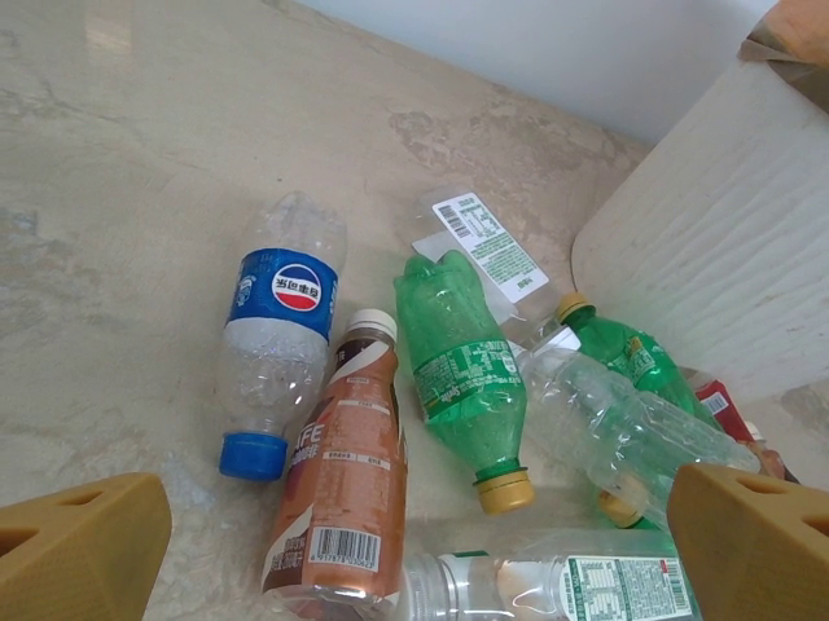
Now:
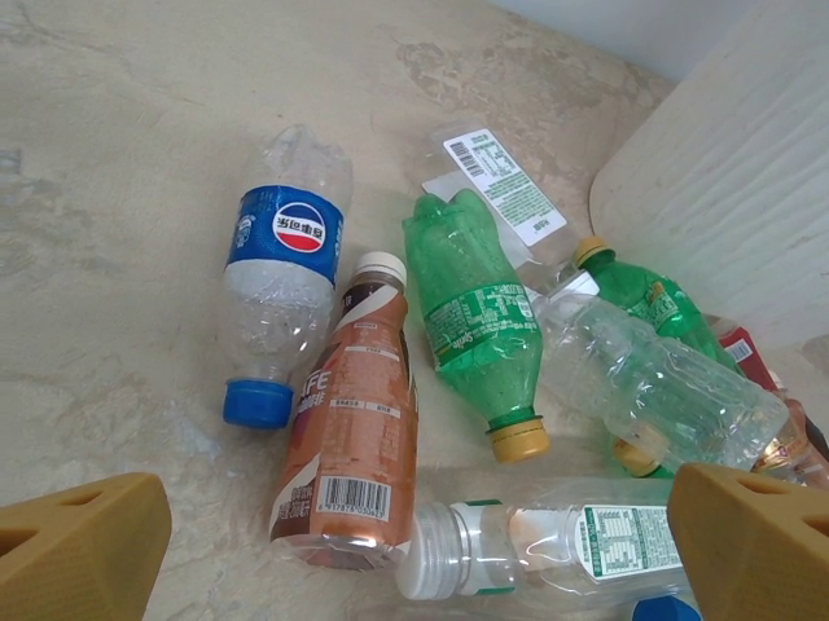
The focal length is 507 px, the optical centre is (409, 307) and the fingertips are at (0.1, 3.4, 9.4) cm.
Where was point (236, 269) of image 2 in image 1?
[237, 327]
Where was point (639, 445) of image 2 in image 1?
[621, 496]
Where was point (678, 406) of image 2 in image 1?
[655, 458]
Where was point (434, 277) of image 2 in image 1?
[423, 333]
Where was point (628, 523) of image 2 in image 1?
[611, 574]
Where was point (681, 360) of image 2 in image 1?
[658, 413]
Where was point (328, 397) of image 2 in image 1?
[321, 450]
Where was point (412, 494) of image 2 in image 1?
[401, 545]
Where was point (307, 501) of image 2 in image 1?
[300, 551]
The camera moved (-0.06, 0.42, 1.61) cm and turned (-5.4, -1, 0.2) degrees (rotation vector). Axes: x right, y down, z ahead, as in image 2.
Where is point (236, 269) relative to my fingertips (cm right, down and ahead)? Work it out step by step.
In image 1: (237, 327)
Lens distortion: small, but the shift is too small to rely on once the turn is undone
Depth by eye ≈ 23.7 cm
Right of the camera = (x - centre x) × depth / focal length = (236 - 409) × 23.7 / 507 = -8.1 cm
Down from the camera = (y - centre y) × depth / focal length = (269 - 307) × 23.7 / 507 = -1.8 cm
From the fingertips = (right, down, depth) - fingertips = (-8.1, -1.8, 23.7) - (0.1, 3.4, 9.4) = (-8.2, -5.2, 14.3) cm
Between the fingers? no
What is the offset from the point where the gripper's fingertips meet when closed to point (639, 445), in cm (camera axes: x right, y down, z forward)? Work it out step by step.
In image 1: (621, 496)
Lens distortion: small
Corrected for the turn = (621, 496) rotated by (5.4, 1, -0.2) degrees = (626, 444)
Parallax in x = 626 - 639 = -13 px
Pixels from centre = 626 - 409 = 217 px
Depth = (focal length × move right - pixels from centre × move ahead) / parallax = (507 × (-0.06) - 217 × 1.61) / (-13) = (-30.42 - 349.37) / (-13) = -379.79 / (-13) = 29.2 cm
Right of the camera ≈ 13.4 cm
Down from the camera ≈ 8.1 cm
From the fingertips = (right, down, depth) - fingertips = (13.4, 8.1, 29.2) - (0.1, 3.4, 9.4) = (13.3, 4.7, 19.8) cm
Between the fingers? no
